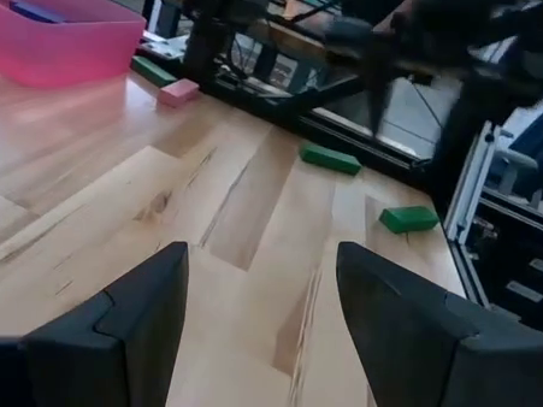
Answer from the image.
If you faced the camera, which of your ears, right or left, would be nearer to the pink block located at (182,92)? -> right
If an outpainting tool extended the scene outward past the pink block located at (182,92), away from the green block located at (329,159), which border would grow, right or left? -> left
